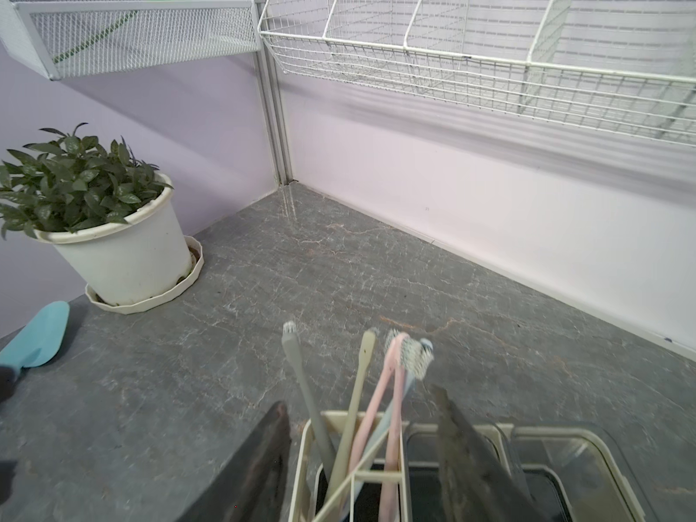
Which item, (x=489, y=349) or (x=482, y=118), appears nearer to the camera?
(x=489, y=349)

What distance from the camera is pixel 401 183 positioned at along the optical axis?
1.813 ft

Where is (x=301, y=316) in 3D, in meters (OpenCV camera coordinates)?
(-0.067, 0.076, 0.439)

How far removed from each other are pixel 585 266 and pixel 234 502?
1.673 ft

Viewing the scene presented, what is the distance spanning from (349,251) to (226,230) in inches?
10.16

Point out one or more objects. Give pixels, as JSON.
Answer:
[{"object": "basket", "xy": [505, 67]}]

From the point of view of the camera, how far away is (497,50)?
1.153 ft

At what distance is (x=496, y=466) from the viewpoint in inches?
2.71

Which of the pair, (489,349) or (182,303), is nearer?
(489,349)

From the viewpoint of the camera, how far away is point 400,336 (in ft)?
0.62

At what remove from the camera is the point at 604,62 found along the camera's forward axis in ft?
0.97

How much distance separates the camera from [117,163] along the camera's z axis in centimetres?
40.2

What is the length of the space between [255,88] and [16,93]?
372 mm

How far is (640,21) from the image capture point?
267 mm

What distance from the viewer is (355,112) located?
545 mm

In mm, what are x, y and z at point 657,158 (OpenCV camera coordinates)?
(354, -109, 315)

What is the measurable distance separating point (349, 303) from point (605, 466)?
1.034ft

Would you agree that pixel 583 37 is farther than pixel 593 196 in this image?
No
